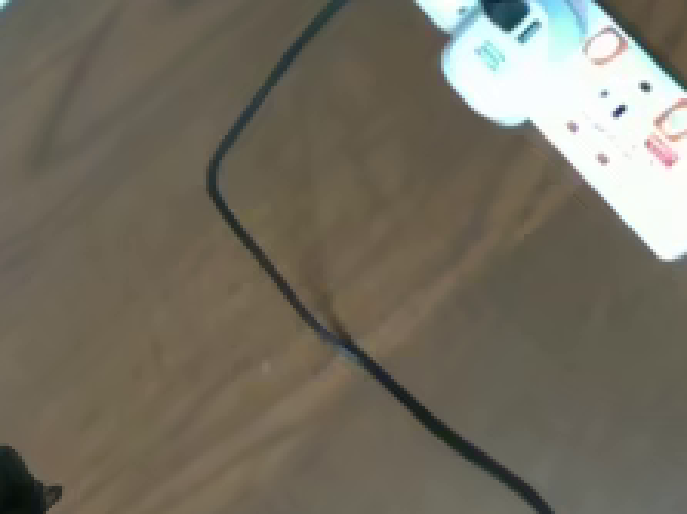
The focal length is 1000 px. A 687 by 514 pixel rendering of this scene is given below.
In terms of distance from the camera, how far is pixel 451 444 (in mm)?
523

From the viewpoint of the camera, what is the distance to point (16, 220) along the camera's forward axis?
26.09 inches

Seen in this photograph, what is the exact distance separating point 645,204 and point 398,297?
5.74 inches

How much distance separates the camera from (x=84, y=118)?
0.648m

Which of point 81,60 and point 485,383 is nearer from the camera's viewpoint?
point 485,383

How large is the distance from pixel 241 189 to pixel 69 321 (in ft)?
0.443

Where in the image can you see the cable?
(288,290)

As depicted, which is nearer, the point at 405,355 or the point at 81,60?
the point at 405,355

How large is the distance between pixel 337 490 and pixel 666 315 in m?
0.198

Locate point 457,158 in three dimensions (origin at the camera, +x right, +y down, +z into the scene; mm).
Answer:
(62, -53, 536)

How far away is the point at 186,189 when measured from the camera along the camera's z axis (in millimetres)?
610

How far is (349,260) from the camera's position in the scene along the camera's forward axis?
1.835 ft

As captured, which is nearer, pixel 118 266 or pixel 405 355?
pixel 405 355

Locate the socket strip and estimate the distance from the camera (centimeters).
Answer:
[617,140], 47.1 centimeters

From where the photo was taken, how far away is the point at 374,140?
0.559 metres

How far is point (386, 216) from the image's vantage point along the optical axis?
552 mm

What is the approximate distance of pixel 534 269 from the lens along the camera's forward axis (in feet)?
1.680

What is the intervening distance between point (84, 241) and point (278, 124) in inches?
5.65

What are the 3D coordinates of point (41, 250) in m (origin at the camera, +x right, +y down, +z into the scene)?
(-0.180, -0.006, 0.652)
